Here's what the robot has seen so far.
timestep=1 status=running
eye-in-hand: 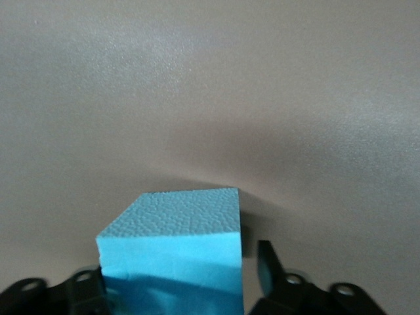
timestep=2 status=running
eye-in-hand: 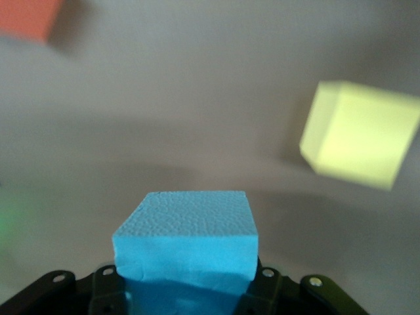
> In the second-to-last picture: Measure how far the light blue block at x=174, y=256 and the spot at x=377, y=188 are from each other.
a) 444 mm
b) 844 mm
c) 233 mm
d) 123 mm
d
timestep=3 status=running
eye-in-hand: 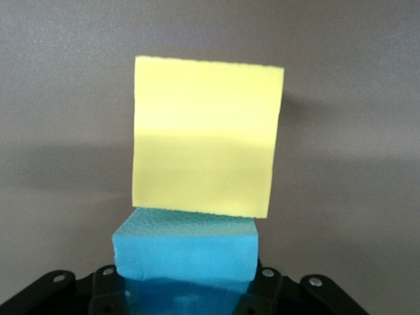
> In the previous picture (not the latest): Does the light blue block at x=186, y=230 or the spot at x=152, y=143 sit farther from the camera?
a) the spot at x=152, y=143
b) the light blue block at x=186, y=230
a
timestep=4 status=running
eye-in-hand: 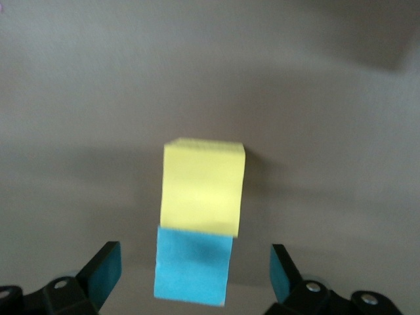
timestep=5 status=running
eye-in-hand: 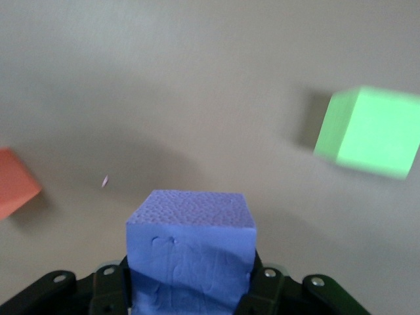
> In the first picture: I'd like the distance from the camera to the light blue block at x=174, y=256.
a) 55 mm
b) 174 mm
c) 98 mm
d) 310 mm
c
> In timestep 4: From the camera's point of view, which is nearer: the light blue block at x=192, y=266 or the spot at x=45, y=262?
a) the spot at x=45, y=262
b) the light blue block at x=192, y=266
b
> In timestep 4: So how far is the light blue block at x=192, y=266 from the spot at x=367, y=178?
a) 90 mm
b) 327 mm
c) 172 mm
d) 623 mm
c
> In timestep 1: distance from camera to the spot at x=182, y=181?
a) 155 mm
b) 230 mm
a
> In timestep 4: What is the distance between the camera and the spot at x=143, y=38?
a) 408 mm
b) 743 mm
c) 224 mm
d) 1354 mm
c
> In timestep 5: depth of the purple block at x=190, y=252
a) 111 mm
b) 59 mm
a
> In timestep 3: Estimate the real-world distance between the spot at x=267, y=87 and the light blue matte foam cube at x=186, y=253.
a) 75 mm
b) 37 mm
a
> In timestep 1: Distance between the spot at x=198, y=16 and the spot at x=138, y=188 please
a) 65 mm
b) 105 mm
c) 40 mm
b
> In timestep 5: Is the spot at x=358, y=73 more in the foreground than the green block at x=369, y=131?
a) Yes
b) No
b
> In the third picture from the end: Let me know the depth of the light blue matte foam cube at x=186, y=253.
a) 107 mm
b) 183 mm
a
